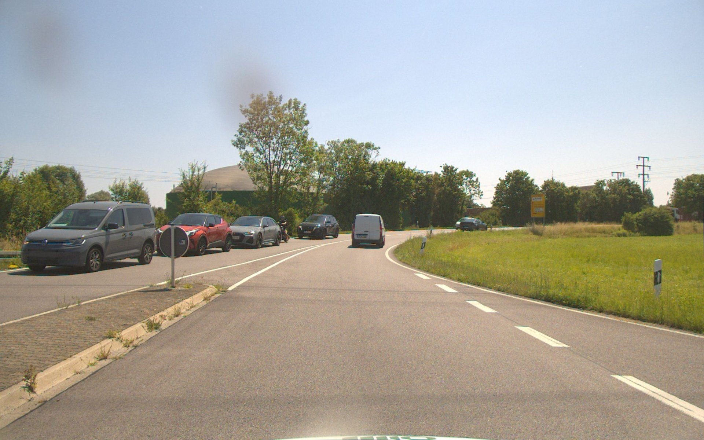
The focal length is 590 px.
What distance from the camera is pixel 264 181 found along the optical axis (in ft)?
158

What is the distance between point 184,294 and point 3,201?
21424mm

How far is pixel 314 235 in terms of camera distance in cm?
3979

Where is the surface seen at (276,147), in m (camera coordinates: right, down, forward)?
(-6.14, -4.96, 44.79)

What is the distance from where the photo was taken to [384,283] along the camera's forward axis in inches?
581

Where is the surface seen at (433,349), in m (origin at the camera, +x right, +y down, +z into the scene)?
(0.88, 1.49, 6.93)

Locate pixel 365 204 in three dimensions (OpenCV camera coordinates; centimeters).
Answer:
(78, -123, 6169)

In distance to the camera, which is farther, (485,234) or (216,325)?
(485,234)

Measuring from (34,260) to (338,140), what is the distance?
4498 cm

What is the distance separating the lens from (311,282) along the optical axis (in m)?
14.4

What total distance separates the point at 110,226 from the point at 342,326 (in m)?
9.95

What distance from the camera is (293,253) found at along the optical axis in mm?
25288

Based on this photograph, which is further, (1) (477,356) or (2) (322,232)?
(2) (322,232)

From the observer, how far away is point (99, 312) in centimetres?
884

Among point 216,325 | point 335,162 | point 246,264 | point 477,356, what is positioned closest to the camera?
point 477,356

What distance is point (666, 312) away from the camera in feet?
32.5

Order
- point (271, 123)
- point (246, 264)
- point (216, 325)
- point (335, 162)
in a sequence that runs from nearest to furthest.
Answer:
point (216, 325) < point (246, 264) < point (271, 123) < point (335, 162)

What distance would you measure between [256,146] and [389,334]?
131ft

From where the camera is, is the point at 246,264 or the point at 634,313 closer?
the point at 634,313

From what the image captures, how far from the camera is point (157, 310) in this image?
9154mm

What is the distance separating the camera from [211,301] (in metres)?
10.7

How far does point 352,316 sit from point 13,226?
24628 millimetres

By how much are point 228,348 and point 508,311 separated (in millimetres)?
5649
